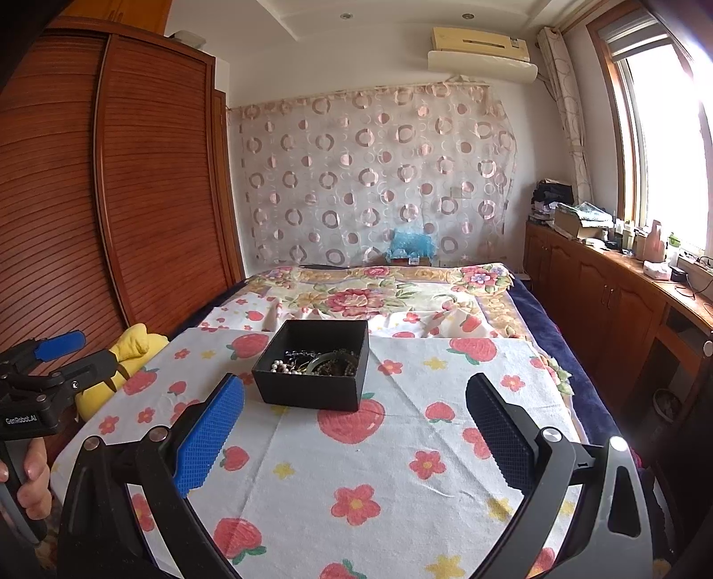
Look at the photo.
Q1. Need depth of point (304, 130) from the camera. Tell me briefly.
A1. Its depth is about 1.85 m.

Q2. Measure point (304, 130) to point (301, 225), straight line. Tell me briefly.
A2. They're about 0.80 m apart.

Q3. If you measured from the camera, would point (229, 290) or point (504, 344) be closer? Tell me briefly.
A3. Point (504, 344), I think.

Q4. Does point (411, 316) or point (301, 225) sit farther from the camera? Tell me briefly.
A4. That's point (301, 225).

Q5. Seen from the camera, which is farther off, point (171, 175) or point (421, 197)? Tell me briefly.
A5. Point (421, 197), it's more distant.

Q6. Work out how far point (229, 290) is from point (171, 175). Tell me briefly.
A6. Roughly 0.66 m.

